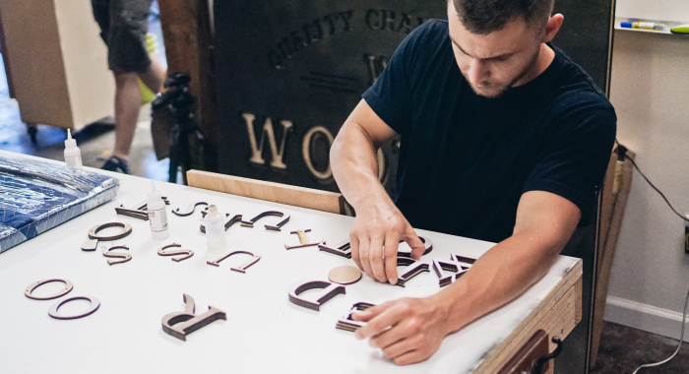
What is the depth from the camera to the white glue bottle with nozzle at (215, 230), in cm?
139.5
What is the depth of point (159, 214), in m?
1.460
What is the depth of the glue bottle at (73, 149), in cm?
179.9
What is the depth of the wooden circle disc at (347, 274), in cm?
128.3
